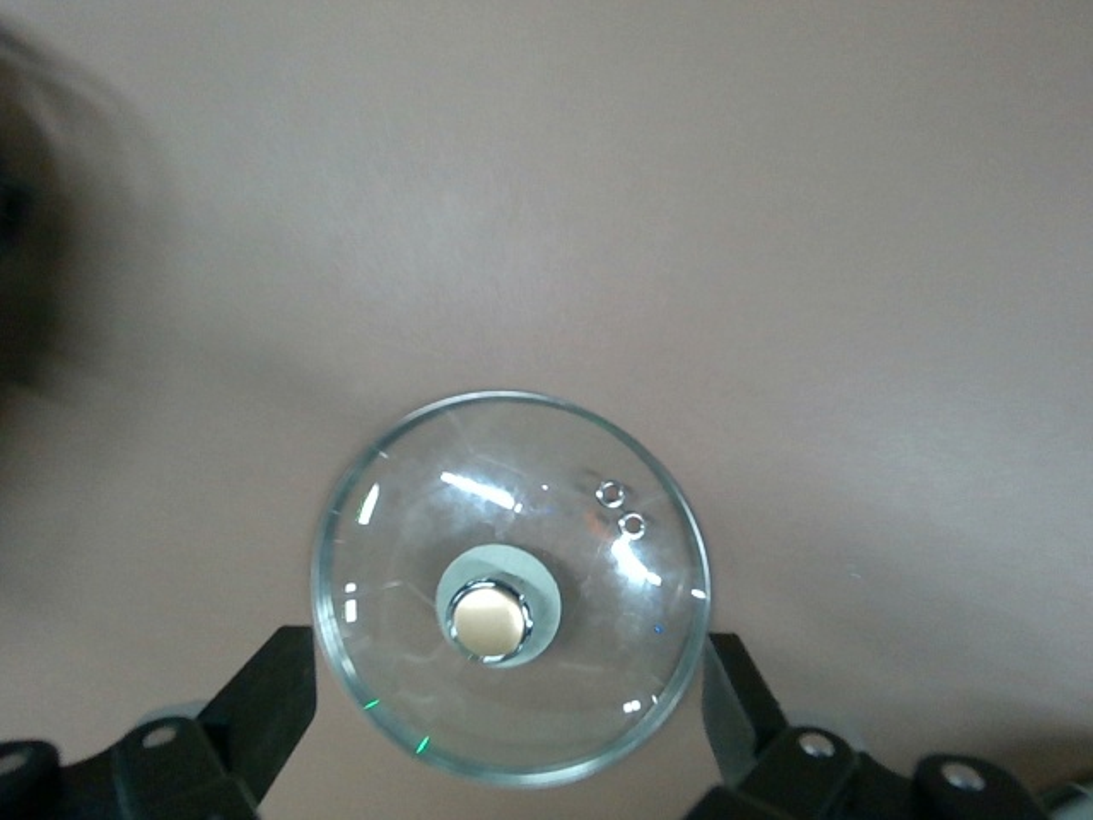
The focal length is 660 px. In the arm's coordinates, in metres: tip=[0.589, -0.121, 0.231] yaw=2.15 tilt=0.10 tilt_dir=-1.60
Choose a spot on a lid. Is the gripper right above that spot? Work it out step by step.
Lid: at (581, 511)
Going straight down, the gripper lands at: (569, 509)
Error right in the image ≈ 0.008 m
Error up in the image ≈ -0.001 m
Image right, in the arm's axes = (cos(yaw), sin(yaw)) = (cos(2.15), sin(2.15)) = (-0.547, 0.837)
Image up, in the arm's axes = (-sin(yaw), cos(yaw)) = (-0.837, -0.547)
Move = error right · image right + error up · image up = 0.008 · (-0.547, 0.837) + (-0.001) · (-0.837, -0.547) = (-0.004, 0.007) m
Goal = tip + move = (0.589, -0.121) + (-0.004, 0.007) = (0.585, -0.114) m
Distance to move = √((-0.004)² + 0.007²) = 0.008 m
Lined up (within 0.02 m)? 0.008 < 0.02, so yes
